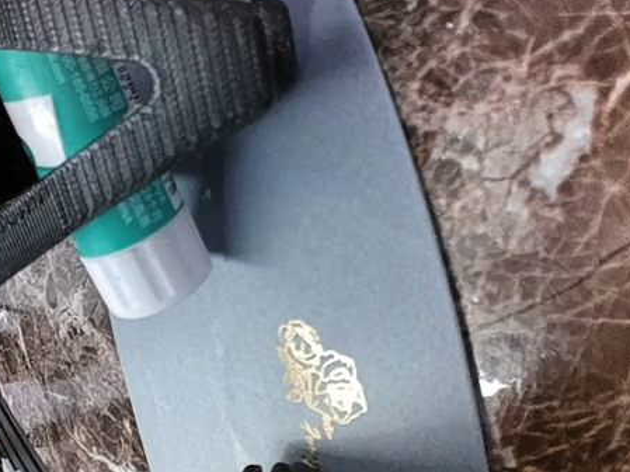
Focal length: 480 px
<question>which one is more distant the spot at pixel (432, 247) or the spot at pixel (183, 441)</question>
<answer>the spot at pixel (183, 441)</answer>
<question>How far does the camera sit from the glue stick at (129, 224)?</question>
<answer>0.077 metres</answer>
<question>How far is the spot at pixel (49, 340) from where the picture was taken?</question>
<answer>0.197 metres</answer>
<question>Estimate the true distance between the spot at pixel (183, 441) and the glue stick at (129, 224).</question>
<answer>0.076 metres</answer>
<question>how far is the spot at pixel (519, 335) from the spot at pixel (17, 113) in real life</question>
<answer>0.085 metres</answer>
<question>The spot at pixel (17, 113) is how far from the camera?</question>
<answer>0.067 metres</answer>
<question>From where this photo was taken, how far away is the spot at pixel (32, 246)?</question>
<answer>0.066 metres</answer>
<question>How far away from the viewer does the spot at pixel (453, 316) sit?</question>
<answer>0.070 metres</answer>
